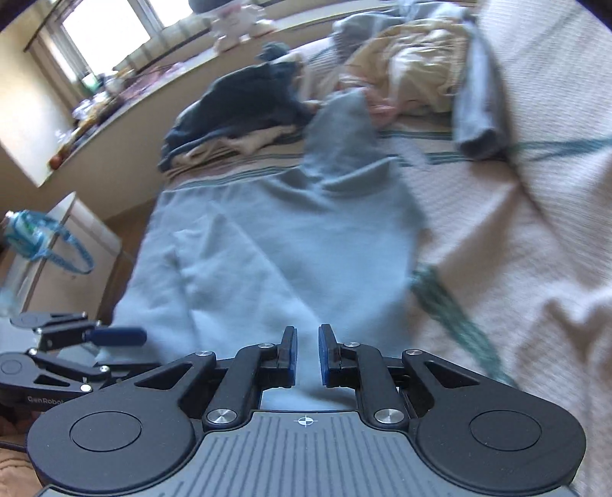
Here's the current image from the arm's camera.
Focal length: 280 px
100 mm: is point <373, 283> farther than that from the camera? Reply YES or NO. YES
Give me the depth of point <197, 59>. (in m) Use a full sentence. Looking through the camera, point <197, 59> is about 0.815 m away.
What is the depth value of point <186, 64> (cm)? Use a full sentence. The z-distance from the camera to point <186, 64> is 87.5 cm.
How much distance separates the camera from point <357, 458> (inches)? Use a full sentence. The range from the camera to point <357, 458> is 1.7 in.
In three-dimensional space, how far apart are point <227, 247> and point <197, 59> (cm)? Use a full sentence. The segment joining point <227, 247> and point <197, 59> has a length of 96.8 cm.
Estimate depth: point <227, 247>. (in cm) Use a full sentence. The estimated depth of point <227, 247> from the camera is 31.1 cm.
